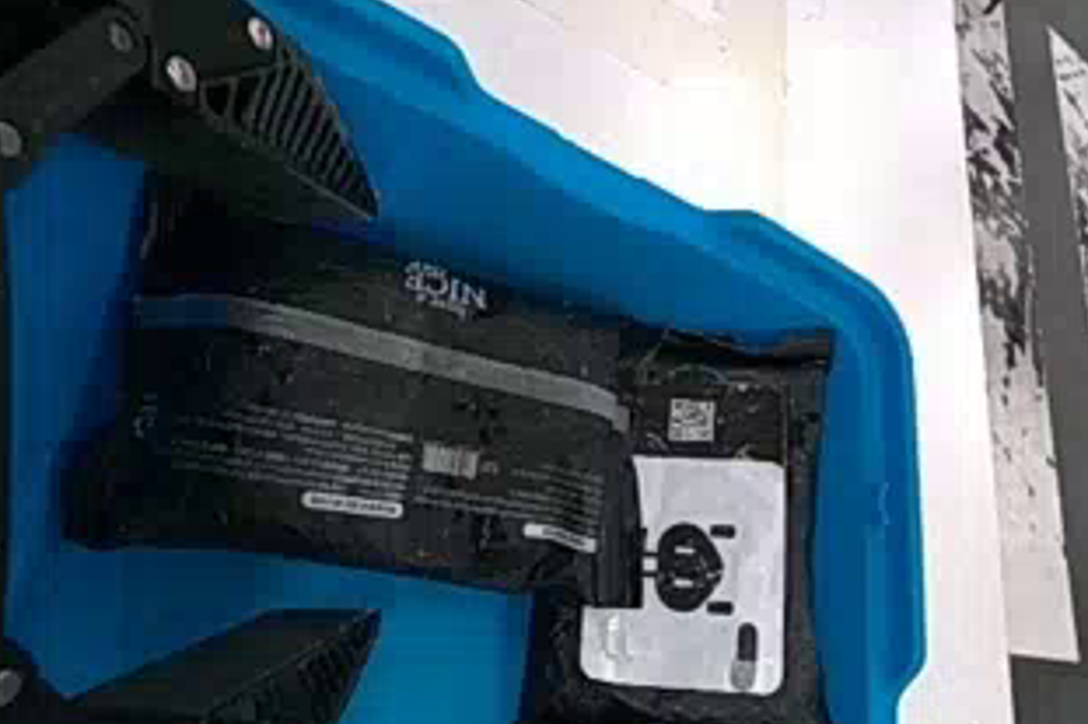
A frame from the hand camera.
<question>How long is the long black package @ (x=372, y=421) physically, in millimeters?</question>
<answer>129 millimeters</answer>
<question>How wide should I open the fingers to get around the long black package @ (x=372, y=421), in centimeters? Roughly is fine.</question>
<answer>8 centimeters</answer>
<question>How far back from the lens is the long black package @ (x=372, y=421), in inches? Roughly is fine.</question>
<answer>7 inches</answer>
